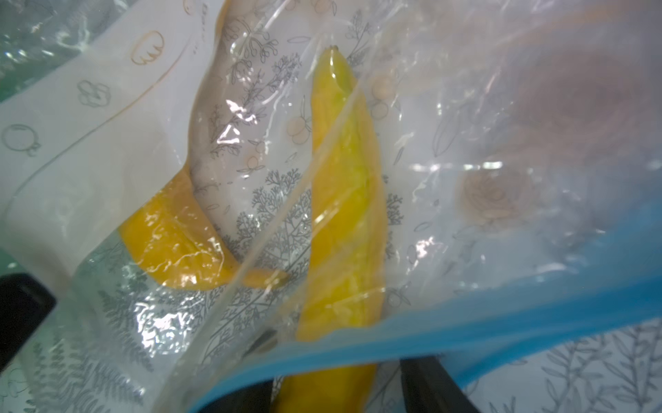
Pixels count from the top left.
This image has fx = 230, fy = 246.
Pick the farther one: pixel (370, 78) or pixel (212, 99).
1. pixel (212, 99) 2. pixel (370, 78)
1. pixel (212, 99)
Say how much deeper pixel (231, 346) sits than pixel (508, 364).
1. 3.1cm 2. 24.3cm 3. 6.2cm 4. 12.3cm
1. 3.1cm
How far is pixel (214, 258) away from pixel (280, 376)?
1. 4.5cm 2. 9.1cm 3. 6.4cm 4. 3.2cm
3. 6.4cm
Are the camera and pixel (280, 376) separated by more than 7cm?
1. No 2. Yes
2. Yes
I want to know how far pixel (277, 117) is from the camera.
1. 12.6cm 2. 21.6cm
1. 12.6cm
